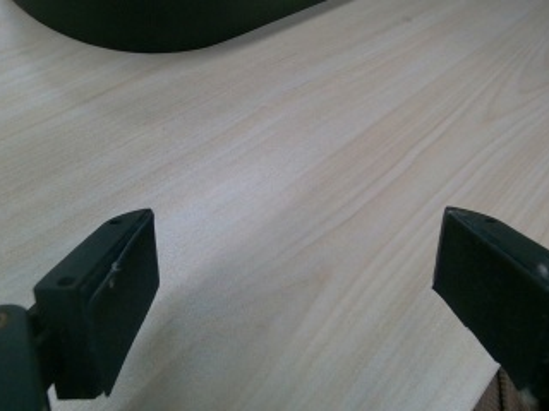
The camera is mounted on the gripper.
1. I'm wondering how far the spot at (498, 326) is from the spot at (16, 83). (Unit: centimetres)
19cm
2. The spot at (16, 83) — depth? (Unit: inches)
6in
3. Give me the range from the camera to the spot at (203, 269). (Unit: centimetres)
14cm
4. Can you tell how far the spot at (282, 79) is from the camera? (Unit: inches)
7in
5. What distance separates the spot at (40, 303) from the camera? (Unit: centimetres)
6cm
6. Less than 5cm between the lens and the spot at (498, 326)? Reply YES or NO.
NO
